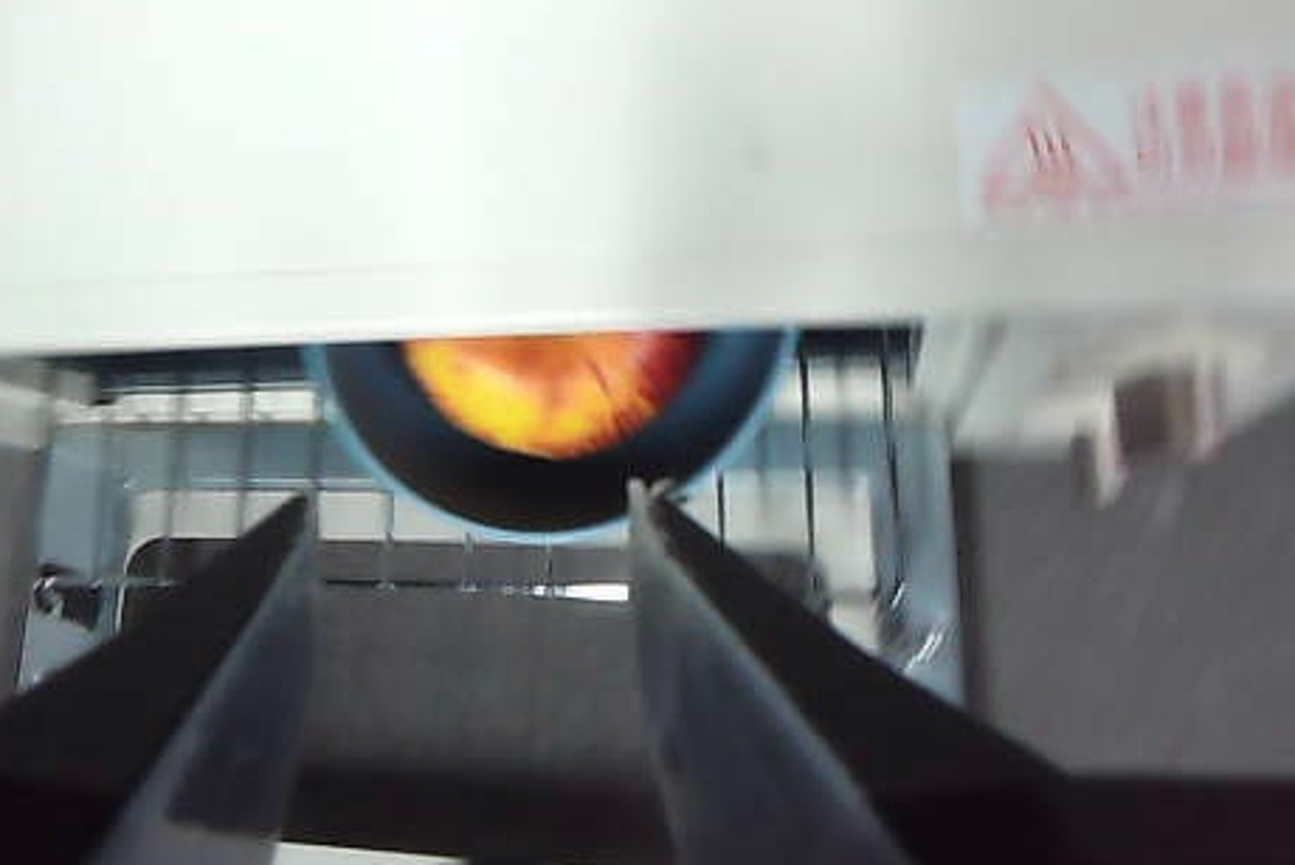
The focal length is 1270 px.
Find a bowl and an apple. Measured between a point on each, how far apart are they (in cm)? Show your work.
Bowl: at (536, 494), depth ≈ 30.1 cm
Apple: at (547, 387), depth ≈ 28.7 cm
Gap across the image ≈ 2.7 cm
Depth gap = 30.1 - 28.7 = 1.4 cm
Total distance = √(gap across the image² + depth gap²) = √(2.7² + 1.4²) = 3.0 cm
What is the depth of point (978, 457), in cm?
38.9
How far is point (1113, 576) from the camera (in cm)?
37.2
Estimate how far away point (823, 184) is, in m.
0.215
